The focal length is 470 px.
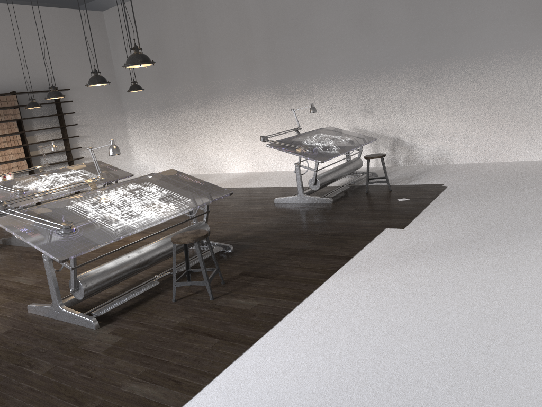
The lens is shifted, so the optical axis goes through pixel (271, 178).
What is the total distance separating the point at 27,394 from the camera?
9.40 ft

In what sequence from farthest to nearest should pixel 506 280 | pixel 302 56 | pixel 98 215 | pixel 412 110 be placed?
pixel 302 56
pixel 412 110
pixel 98 215
pixel 506 280

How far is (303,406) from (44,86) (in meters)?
10.4

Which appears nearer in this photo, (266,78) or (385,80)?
(385,80)

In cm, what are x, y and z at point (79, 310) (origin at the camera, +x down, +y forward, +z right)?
(114, 406, -166)

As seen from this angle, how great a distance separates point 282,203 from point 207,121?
460 centimetres

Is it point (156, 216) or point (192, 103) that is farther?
point (192, 103)

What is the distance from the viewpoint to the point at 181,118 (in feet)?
37.2

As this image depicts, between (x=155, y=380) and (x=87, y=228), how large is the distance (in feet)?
5.20

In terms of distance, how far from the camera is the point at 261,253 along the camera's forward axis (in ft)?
15.9

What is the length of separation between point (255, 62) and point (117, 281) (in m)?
6.71

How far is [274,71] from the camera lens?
9619mm

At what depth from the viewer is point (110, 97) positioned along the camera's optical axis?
12134mm

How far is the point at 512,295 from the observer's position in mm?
3200

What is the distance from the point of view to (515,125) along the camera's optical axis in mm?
7417

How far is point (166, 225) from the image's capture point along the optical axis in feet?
21.9

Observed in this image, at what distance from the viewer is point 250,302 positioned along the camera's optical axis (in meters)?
3.70

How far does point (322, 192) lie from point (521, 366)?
495 cm

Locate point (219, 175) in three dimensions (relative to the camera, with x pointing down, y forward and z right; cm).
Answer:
(-8, 1069, -117)

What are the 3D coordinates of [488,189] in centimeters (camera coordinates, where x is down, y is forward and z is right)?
(14, 603, 280)

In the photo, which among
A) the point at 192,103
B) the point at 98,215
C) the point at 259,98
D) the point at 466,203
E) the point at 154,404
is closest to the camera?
the point at 154,404

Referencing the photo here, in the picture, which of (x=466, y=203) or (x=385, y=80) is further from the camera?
(x=385, y=80)

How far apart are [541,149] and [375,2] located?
3651mm
